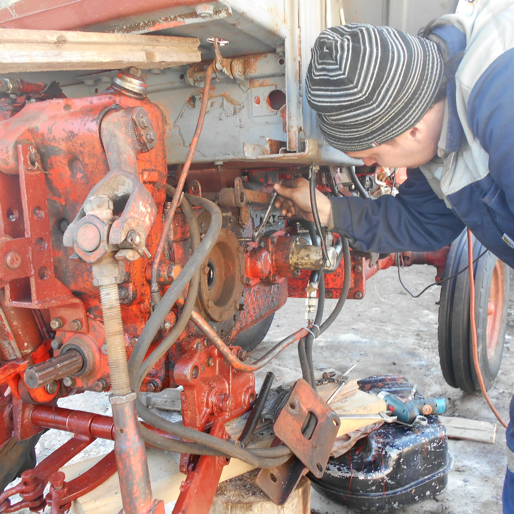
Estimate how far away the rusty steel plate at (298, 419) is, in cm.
122.8
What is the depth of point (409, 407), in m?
1.634
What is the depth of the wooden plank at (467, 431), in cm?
206.8
